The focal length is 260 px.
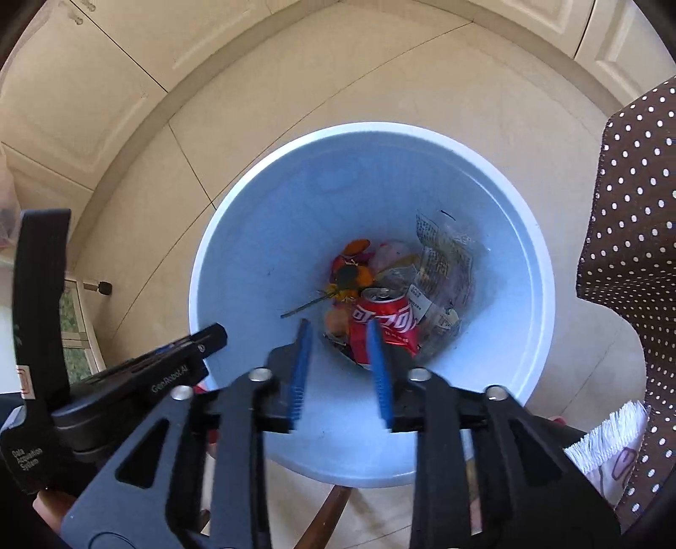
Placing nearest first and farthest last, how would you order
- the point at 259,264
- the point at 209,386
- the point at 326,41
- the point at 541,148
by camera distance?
the point at 209,386 < the point at 259,264 < the point at 541,148 < the point at 326,41

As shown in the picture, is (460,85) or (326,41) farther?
(326,41)

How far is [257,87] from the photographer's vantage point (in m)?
0.573

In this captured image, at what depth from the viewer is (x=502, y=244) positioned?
0.499ft

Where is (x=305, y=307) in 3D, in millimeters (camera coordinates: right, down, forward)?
(-45, 63, 336)

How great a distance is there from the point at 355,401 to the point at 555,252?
0.411 meters

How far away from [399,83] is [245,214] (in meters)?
0.502

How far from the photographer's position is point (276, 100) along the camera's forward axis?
541 millimetres

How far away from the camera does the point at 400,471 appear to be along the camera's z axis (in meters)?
0.121

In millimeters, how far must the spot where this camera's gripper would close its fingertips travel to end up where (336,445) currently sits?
113

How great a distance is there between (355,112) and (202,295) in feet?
1.551

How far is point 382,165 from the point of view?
0.186 metres

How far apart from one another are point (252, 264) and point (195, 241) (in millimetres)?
369

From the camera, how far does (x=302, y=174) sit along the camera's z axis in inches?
7.58

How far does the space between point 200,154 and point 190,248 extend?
25.5 centimetres

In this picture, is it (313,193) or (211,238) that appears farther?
(313,193)

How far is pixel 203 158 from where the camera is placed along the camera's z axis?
0.557 meters

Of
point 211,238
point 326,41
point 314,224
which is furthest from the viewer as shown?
point 326,41

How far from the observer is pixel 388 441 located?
0.164 m

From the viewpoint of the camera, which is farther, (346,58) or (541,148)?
(346,58)

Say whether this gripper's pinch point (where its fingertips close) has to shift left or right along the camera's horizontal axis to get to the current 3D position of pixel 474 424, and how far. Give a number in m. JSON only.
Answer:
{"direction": "right", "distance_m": 0.040}

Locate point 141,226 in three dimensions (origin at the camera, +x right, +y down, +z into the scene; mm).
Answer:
(-556, -92, 573)

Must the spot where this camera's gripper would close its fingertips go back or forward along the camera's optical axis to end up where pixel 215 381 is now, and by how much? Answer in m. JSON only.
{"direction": "forward", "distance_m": 0.026}

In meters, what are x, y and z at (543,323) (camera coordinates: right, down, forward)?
(0.116, 0.036, 0.111)

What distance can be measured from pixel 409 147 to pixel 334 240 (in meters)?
0.177

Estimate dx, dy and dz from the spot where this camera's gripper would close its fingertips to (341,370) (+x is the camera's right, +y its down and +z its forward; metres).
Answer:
(0.001, 0.109, 0.190)

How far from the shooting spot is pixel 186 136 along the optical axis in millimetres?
599
